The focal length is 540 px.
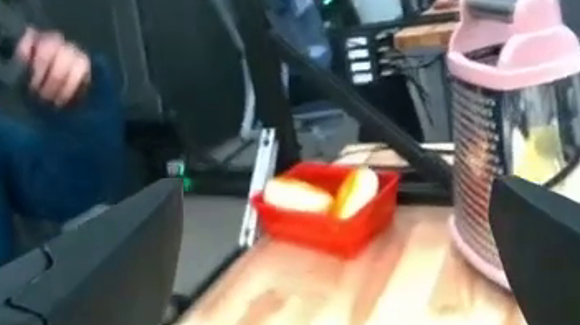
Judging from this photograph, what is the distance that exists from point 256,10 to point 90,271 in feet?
2.048

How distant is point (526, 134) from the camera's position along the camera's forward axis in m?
0.425

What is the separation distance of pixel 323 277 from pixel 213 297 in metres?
0.118

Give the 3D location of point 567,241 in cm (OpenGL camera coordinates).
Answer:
(4.3, -1.2, -8.3)

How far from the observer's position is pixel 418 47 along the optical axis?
1719 mm

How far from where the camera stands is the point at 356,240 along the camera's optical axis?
0.595 meters

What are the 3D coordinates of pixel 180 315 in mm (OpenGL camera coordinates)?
(-111, -156, -566)

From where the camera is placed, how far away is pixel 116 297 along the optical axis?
3.00 inches

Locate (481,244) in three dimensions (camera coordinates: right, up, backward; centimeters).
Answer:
(17.5, -7.4, -49.3)

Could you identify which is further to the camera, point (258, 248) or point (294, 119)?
point (294, 119)

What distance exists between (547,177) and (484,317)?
131mm

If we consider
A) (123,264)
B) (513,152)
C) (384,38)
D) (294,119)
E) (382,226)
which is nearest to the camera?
(123,264)

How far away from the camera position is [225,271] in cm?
62.7

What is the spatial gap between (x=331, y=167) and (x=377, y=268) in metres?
0.160

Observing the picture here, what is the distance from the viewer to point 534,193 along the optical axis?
0.314 feet

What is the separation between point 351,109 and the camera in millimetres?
670

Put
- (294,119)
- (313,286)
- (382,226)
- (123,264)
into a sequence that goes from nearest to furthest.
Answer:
(123,264)
(313,286)
(382,226)
(294,119)

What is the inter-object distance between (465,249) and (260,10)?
368 mm

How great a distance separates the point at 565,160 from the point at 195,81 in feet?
9.042

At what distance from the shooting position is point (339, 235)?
58.5 cm

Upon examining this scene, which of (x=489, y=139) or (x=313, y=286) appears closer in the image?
(x=489, y=139)

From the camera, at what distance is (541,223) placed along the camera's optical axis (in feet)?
0.295
